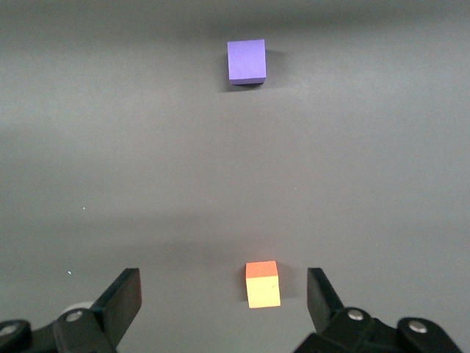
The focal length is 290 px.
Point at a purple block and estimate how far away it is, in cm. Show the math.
Location: (247, 54)
Opposite edges: (229, 63), (265, 61)
Size in pixels = sqrt((265 - 229)^2 + (63 - 61)^2) = 36 px
Physical size ≈ 6.0 cm
Distance = focal length * physical size / size in pixels = 290 * 6.0 / 36 = 48.3 cm
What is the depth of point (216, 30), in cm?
51.1
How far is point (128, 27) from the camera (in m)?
0.516
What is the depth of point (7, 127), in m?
0.557
